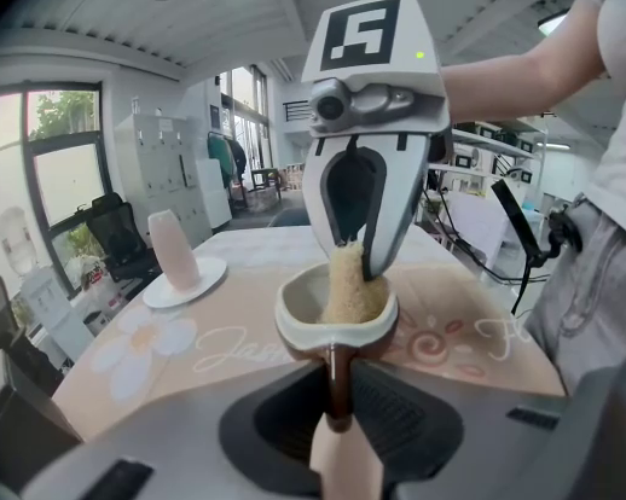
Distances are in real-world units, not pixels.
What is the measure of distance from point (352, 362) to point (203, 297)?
24.7 cm

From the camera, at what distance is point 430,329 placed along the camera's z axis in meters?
0.158

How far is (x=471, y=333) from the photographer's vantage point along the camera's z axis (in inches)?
5.48

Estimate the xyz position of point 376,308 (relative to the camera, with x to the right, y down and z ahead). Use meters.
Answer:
(0.040, 0.037, 0.108)

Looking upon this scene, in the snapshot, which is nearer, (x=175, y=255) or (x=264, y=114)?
(x=175, y=255)

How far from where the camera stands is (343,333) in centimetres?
10.0

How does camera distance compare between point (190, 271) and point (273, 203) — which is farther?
point (273, 203)

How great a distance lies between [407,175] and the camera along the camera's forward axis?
0.329 feet

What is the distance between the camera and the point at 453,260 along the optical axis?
0.280m

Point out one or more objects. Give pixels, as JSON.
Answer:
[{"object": "cream cup", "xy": [299, 314]}]

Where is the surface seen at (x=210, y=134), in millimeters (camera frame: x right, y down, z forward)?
(-1602, -1797, 2485)

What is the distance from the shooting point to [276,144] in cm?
462.7

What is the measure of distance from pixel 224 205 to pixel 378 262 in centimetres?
308.8

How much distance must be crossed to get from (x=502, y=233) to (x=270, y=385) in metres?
1.623

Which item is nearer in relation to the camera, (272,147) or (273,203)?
(273,203)

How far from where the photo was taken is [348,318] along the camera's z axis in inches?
4.07

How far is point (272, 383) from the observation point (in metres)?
0.067

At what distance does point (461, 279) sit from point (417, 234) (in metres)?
0.193
